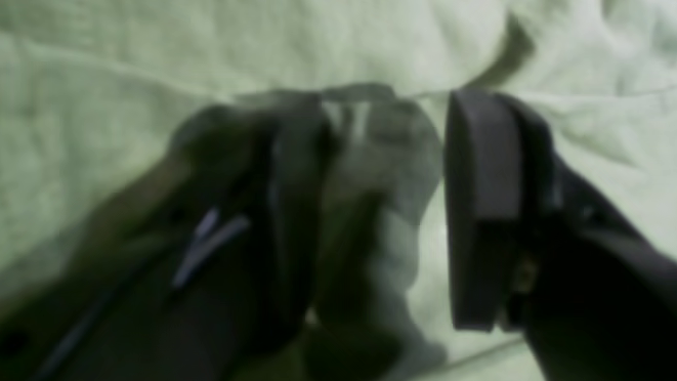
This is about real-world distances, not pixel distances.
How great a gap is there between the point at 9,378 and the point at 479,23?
13.9 centimetres

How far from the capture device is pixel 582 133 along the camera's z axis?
0.176 m

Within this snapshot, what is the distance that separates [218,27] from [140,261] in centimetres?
6.4

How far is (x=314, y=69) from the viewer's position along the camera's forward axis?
13.4cm

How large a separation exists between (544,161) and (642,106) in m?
0.131

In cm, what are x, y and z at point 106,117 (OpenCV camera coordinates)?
(-4.4, -1.4, 11.2)

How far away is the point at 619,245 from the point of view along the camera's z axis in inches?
2.86

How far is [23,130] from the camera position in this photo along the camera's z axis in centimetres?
10.5

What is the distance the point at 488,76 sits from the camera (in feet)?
0.519

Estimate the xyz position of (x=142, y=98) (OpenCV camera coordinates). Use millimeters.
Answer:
(-39, -19, 116)

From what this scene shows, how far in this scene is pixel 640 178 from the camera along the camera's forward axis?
19.5 centimetres

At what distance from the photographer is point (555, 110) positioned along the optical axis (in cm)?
16.9

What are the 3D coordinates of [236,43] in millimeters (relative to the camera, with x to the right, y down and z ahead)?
(-22, -33, 125)

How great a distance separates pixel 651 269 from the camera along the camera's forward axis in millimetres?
68

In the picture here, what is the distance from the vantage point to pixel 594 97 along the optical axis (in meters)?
0.177
